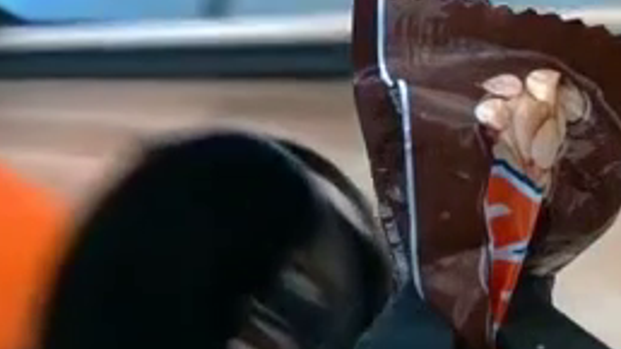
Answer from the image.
<question>Say which is more distant from the camera: the dark brown wrapped candy bar at (513, 138) or the spot at (58, 261).</question>
<answer>spot at (58, 261)</answer>
<question>What's the distance from my viewpoint to the spot at (323, 326)? Use cm. Just the number.</question>
<answer>35.6</answer>
<question>how far the dark brown wrapped candy bar at (513, 138) from the spot at (323, 326)
Use cm. Just the number.</question>
<answer>27.6</answer>
<question>Give the depth of the spot at (513, 287) relative to the camera. Use cm. Just the number.</question>
<answer>8.8</answer>
<question>If I'm looking through this camera, how far away is the spot at (83, 3)? Use cm. Just the number.</question>
<answer>210.5</answer>
<question>Compute the depth of the spot at (432, 143) in camera coordinates. Use cm. Just the number.</question>
<answer>9.4</answer>
